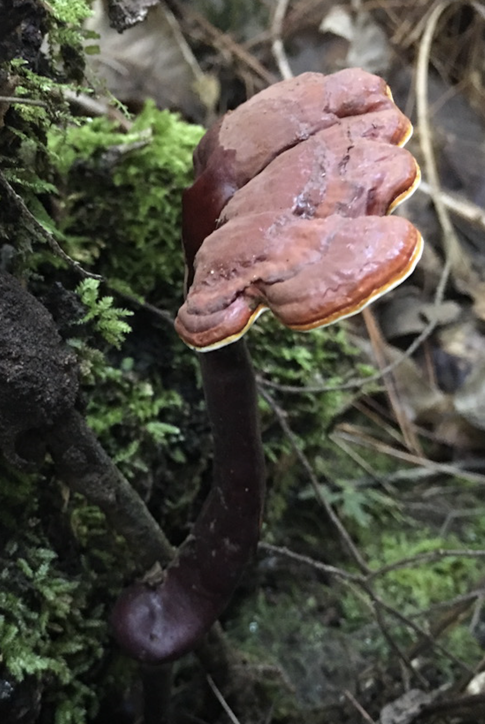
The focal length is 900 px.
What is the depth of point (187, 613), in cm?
23.1
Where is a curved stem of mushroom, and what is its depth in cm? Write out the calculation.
Position in the image: (214, 527)
Opposite edges: (160, 661), (245, 344)
Apparent size = √((245 − 160)² + (661 − 344)²) = 328 px
Actual size ≈ 8.3 cm
Distance = focal length × actual size / apparent size = 900 × 8.3 / 328 = 22.8 cm
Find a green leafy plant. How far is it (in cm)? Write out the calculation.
Position in the image: (103, 313)
Opposite edges: (81, 282), (122, 341)
Apparent size = √((122 − 81)² + (341 − 282)²) = 72 px
Actual size ≈ 1.8 cm
Distance = focal length × actual size / apparent size = 900 × 1.8 / 72 = 22.5 cm
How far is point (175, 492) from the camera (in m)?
0.281
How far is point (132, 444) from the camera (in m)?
0.263
